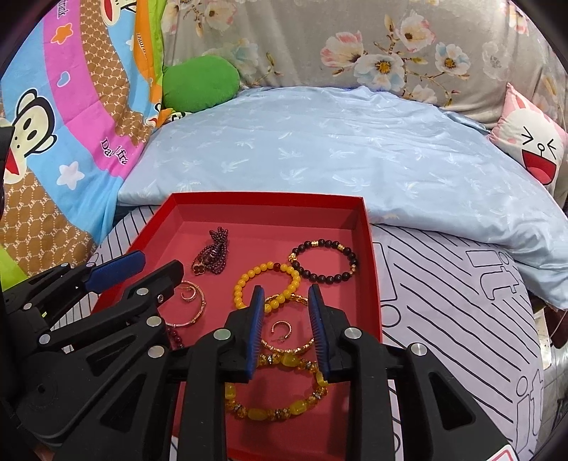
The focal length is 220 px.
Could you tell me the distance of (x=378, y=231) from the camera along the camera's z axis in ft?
0.818

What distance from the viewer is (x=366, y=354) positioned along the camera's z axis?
0.210 feet

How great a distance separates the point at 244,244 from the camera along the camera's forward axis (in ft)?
0.828

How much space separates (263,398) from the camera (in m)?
0.135

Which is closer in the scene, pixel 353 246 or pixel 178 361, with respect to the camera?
pixel 178 361

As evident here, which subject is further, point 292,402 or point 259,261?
point 259,261

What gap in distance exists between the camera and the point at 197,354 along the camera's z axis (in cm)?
6.4

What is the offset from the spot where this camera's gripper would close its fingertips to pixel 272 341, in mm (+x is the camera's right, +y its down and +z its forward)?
(-12, 50, 41)

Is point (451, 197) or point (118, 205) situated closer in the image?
point (451, 197)

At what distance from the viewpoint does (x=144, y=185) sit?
1.012ft

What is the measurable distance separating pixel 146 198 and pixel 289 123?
0.350 m

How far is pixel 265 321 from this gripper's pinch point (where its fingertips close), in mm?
68

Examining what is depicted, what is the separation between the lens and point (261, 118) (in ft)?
1.656

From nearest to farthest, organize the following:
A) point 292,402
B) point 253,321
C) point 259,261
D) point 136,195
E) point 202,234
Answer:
point 253,321 < point 292,402 < point 259,261 < point 202,234 < point 136,195

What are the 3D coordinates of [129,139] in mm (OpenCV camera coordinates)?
(-382, -244, 398)

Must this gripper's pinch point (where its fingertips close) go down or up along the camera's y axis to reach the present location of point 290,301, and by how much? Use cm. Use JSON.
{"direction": "down", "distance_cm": 2.1}

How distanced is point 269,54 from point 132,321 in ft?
3.329

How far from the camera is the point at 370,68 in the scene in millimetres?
654

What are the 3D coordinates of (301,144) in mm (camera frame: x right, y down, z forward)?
(30, -170, 369)

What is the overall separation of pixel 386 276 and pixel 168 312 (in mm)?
226

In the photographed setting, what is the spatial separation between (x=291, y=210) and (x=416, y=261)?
156 mm

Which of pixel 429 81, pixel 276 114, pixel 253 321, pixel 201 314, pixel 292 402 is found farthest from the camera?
pixel 429 81

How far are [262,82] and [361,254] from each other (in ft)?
3.121

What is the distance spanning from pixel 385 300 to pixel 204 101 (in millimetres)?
879

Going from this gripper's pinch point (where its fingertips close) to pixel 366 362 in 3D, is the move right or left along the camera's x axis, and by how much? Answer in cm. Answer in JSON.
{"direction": "right", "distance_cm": 2.5}

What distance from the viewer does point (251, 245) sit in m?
0.250

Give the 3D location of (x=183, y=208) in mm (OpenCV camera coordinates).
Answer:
(-138, -41, 273)
